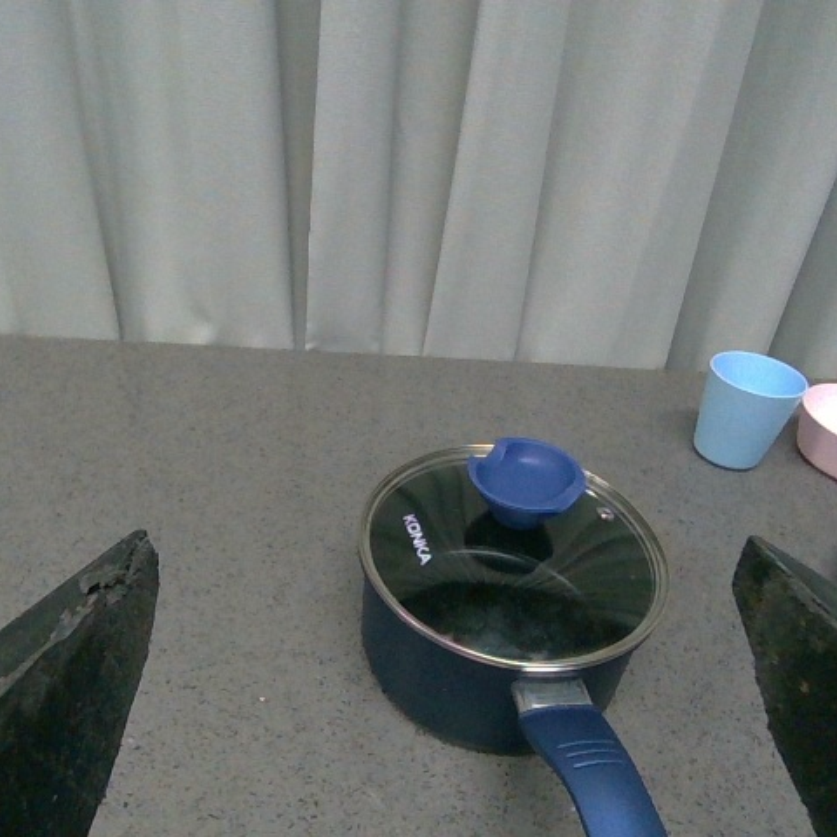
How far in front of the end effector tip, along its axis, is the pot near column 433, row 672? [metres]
0.155
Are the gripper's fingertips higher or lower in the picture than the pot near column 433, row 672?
higher
